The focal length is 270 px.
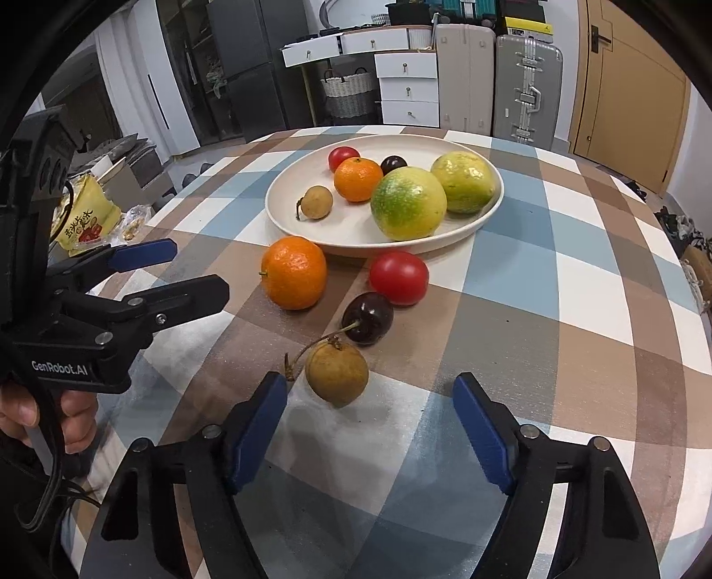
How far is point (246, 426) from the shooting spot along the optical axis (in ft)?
0.24

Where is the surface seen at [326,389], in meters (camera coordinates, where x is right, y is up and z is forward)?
(-0.018, -0.033, 0.109)

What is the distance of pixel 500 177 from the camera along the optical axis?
183 millimetres

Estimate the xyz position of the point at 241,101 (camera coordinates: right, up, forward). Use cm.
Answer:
(-103.7, 167.7, 156.5)

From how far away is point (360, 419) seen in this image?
12.0 cm

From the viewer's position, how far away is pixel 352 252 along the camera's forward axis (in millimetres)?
157

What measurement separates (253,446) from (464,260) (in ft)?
0.52

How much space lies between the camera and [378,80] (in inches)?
47.10

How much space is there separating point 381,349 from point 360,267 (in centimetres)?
6.2

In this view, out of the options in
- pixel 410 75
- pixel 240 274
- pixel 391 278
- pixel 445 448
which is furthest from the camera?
pixel 410 75

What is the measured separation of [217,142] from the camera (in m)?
2.14

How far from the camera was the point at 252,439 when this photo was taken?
0.242ft

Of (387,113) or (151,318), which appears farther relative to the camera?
(387,113)

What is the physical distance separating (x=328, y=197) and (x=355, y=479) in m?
0.19

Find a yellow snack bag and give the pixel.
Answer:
(87, 216)

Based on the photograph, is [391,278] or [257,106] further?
[257,106]

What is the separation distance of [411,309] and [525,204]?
16.1 cm

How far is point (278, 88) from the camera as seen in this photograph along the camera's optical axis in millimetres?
1393
